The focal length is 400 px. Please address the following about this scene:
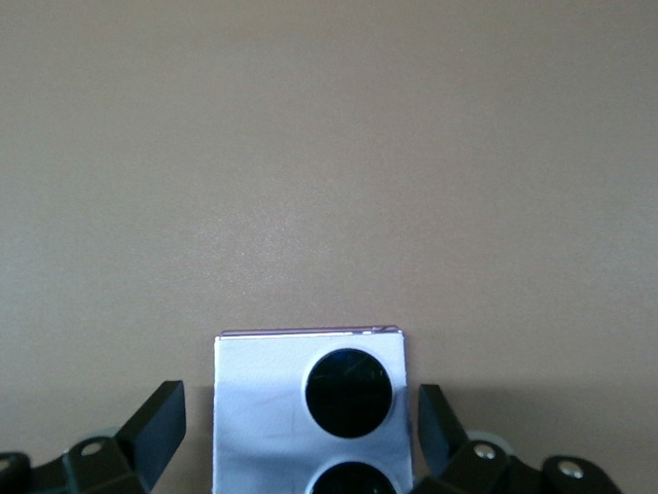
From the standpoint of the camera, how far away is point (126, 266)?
0.182m

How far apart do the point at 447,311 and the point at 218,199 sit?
0.115m

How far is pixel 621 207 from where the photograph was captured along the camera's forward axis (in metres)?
0.177

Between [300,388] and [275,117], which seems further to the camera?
[275,117]

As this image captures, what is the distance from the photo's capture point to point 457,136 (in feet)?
0.615

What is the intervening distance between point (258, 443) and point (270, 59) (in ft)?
0.581

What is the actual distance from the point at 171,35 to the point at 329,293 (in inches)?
6.26

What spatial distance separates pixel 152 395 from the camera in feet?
0.441

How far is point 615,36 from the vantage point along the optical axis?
7.67 inches

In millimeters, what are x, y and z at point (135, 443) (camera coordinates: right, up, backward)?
(-56, -56, -113)

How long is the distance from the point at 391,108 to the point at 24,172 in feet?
0.600

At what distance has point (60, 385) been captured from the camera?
0.563 ft

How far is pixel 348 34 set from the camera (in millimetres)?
202

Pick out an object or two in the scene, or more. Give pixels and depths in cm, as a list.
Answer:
- phone (262,412): 15.1 cm

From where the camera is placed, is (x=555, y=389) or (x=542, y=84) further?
(x=542, y=84)

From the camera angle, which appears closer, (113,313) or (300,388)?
(300,388)

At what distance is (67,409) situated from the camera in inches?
6.67

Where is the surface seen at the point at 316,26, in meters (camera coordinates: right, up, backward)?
(-0.008, 0.115, -0.204)
